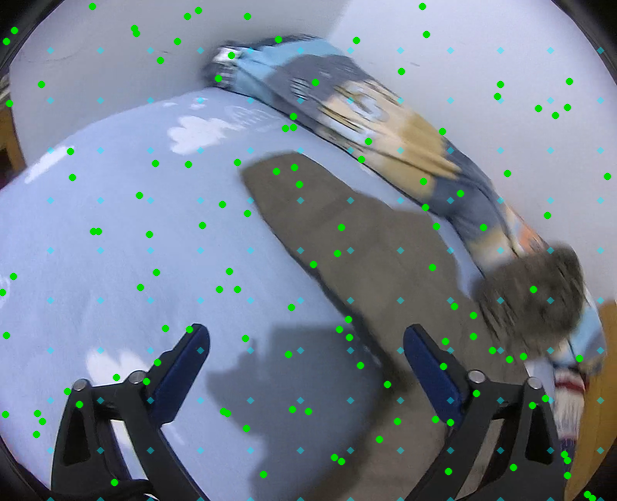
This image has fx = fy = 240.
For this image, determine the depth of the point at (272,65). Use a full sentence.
Seen from the camera, the point at (272,65) lies at a depth of 38.7 cm.
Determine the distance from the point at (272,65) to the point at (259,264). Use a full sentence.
As the crow flies, the point at (272,65) to the point at (259,264) is 44.7 cm.
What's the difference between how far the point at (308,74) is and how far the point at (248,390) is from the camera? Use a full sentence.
From the viewpoint, the point at (308,74) is farther than the point at (248,390) by approximately 21.6 cm.
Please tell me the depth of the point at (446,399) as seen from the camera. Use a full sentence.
The point at (446,399) appears at a camera distance of 6.3 cm.
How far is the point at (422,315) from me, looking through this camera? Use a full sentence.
Measured from the camera, the point at (422,315) is 20.7 cm away.
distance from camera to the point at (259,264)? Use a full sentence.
The distance from the camera to the point at (259,264) is 26.1 cm.
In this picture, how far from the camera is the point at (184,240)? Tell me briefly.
The depth of the point at (184,240) is 24.0 cm.
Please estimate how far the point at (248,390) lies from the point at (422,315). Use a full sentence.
The point at (248,390) and the point at (422,315) are 17.9 cm apart.
